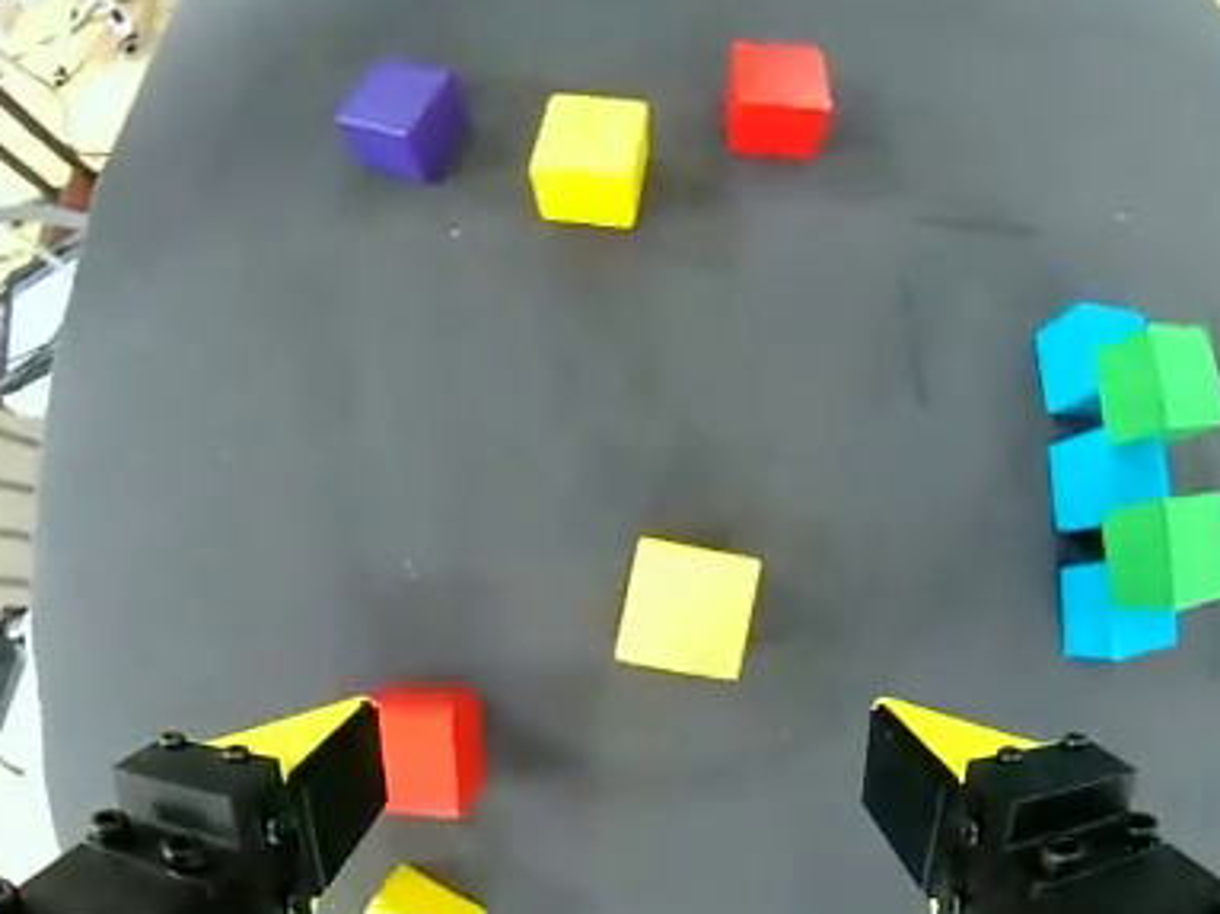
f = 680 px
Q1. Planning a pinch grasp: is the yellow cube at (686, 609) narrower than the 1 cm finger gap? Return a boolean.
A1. False

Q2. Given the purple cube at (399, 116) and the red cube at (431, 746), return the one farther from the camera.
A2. My answer is the purple cube.

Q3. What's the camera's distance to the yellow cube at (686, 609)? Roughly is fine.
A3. It's about 16 cm away.

